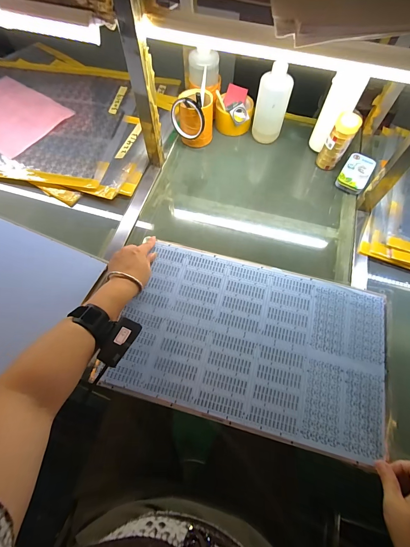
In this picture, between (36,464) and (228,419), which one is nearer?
(36,464)

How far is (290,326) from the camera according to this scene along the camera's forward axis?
0.499 metres

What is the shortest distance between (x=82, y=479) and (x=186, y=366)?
306 millimetres

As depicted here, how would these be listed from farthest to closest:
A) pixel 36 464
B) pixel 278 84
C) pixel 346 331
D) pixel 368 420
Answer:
pixel 278 84 → pixel 346 331 → pixel 368 420 → pixel 36 464

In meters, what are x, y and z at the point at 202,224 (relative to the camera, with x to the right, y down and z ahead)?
(-0.005, -0.110, 0.594)

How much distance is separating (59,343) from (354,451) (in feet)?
1.518

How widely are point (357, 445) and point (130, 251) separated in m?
0.489

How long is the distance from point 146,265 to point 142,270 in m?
0.013

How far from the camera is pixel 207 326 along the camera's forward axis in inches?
19.55

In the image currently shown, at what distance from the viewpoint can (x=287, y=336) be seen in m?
0.491

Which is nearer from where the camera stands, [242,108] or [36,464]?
[36,464]

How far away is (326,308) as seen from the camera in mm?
512

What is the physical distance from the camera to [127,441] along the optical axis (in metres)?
0.523

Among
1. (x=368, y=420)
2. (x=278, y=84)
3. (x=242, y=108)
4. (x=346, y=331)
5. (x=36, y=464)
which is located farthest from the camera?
(x=242, y=108)

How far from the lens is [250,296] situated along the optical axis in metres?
0.523

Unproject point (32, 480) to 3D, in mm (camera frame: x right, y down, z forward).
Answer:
(-167, 200, 258)

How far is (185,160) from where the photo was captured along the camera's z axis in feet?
2.259

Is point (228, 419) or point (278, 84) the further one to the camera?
point (278, 84)

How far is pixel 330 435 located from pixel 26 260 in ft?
2.875

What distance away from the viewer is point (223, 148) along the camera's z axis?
755 millimetres

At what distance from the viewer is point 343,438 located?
423 millimetres

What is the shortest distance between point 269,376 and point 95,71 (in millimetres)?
995

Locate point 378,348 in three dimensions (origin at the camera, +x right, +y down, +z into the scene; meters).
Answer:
(0.305, 0.133, 0.470)
